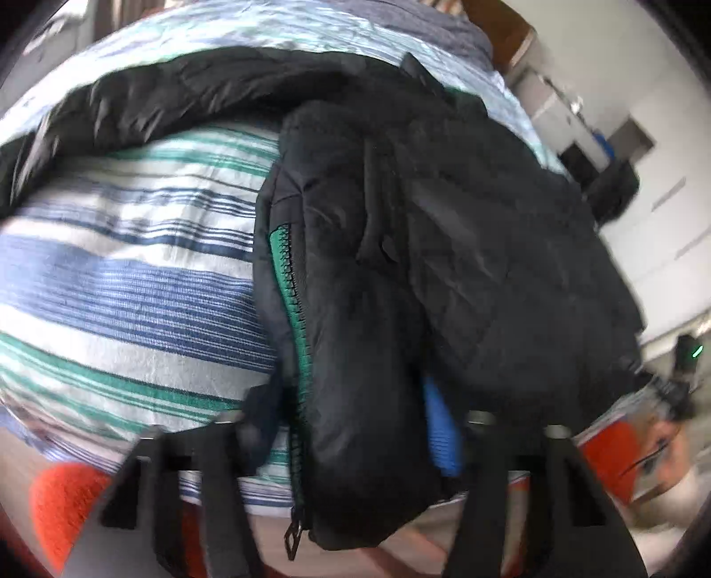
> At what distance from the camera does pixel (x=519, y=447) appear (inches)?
~2.2 inches.
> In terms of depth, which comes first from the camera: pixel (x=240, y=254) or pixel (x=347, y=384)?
Pixel (x=347, y=384).
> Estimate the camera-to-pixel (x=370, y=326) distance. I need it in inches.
~4.0 inches.
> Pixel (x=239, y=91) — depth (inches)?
~6.4 inches.
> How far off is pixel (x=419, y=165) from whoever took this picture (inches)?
~7.4 inches.
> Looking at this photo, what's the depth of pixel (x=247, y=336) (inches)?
~5.5 inches.
